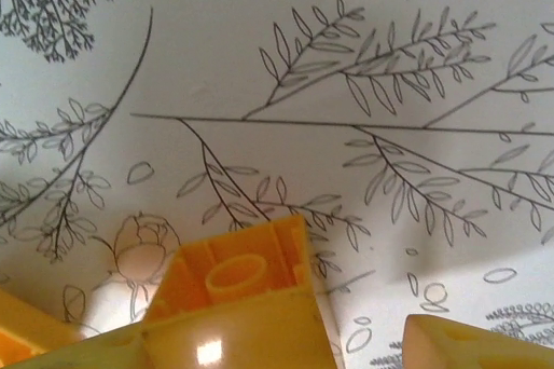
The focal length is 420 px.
**fingertips—the yellow brick near (245,328) distance? Roughly is fine.**
2 cm.

